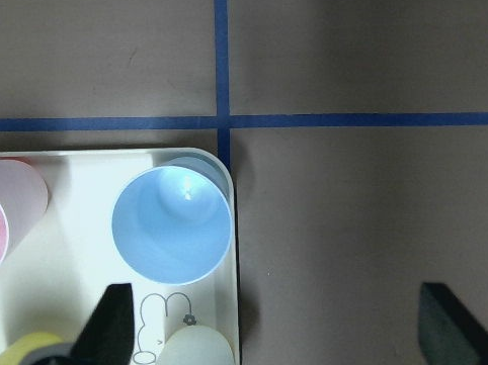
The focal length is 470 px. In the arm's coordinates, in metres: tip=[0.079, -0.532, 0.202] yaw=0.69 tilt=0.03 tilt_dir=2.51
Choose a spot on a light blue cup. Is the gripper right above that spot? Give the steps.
Light blue cup: pixel (171, 218)
Where the gripper would land: (264, 174)
Gap right in the image ≈ -0.074 m
Gap up in the image ≈ -0.033 m
Image right, in the arm's axes = (cos(yaw), sin(yaw)) = (cos(0.69), sin(0.69)) = (0.771, 0.637)
Image up, in the arm's axes = (-sin(yaw), cos(yaw)) = (-0.637, 0.771)
Move = gap right · image right + gap up · image up = -0.074 · (0.771, 0.637) + (-0.033) · (-0.637, 0.771) = (-0.036, -0.073) m
Goal = tip + move = (0.079, -0.532) + (-0.036, -0.073) = (0.043, -0.605) m
Length of the move = √((-0.036)² + (-0.073)²) = 0.081 m
Lined up (within 0.02 m)? 0.081 ≥ 0.02, so no
